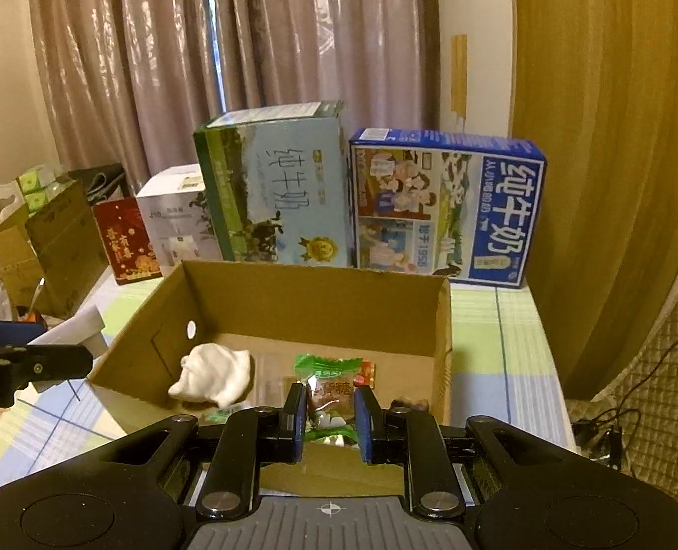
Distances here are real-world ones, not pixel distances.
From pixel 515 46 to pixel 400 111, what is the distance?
911 mm

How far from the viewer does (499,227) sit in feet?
1.71

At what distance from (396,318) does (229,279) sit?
21.3cm

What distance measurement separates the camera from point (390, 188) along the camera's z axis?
532mm

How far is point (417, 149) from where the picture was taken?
1.602 ft

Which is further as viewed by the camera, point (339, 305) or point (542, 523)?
point (339, 305)

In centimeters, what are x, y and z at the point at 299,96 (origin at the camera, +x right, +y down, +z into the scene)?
(-15.0, -69.2, 131.9)

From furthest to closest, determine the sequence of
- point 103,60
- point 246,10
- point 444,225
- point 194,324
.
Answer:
point 103,60
point 246,10
point 444,225
point 194,324

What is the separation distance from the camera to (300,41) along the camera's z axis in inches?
46.33

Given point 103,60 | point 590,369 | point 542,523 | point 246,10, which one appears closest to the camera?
point 542,523

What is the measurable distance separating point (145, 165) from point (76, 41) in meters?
0.78

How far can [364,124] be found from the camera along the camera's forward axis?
53.45 inches

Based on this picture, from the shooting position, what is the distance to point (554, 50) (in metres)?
0.43

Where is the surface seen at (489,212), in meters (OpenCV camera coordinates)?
(0.221, -0.094, 0.513)

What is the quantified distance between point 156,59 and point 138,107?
0.23 meters

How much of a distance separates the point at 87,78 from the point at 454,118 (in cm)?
162.7

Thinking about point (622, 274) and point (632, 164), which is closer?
point (632, 164)

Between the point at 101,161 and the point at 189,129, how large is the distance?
58.4 cm

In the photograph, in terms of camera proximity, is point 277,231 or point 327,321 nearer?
point 327,321

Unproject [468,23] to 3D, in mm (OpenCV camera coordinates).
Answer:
(301, -596, 690)

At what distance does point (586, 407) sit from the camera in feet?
2.31

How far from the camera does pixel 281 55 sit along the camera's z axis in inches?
47.69

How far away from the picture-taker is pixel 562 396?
15.56 inches
